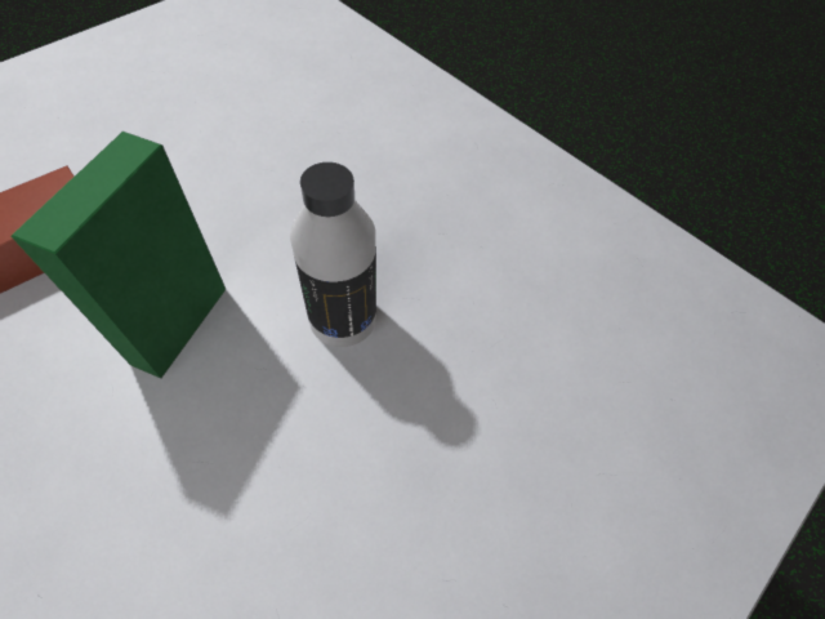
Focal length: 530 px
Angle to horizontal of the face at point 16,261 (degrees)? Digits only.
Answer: 90
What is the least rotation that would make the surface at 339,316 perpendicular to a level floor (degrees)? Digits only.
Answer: 0
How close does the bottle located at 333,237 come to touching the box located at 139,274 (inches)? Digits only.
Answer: 3
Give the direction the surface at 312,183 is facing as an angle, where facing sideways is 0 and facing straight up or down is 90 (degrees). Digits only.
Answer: 90
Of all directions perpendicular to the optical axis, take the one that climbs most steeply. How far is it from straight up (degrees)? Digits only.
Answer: 58
